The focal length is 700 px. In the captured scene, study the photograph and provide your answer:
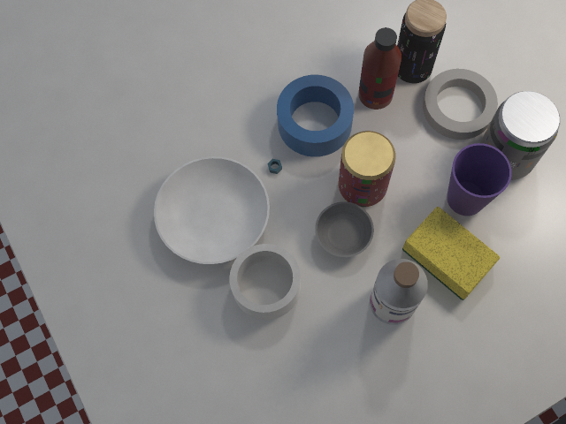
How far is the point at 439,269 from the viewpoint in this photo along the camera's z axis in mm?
961

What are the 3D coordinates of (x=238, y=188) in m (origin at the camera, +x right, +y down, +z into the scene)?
(-0.066, -0.035, 1.045)

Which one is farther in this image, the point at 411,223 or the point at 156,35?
the point at 156,35

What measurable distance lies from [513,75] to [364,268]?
406mm

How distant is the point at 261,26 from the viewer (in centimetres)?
115.4

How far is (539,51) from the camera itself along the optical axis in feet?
3.684

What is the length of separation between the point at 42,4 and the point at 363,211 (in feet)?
2.109

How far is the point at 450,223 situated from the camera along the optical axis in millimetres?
984

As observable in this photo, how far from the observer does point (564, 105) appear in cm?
108.7

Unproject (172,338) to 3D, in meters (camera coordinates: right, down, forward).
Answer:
(-0.152, 0.176, 0.977)

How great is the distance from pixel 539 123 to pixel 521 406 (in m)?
0.385

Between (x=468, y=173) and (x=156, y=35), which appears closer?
(x=468, y=173)

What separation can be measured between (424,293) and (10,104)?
0.703m

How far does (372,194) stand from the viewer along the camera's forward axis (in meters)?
0.990

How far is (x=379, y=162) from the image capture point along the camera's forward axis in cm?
94.2

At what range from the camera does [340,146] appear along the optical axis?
41.92 inches

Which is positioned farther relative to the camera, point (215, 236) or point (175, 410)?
point (215, 236)
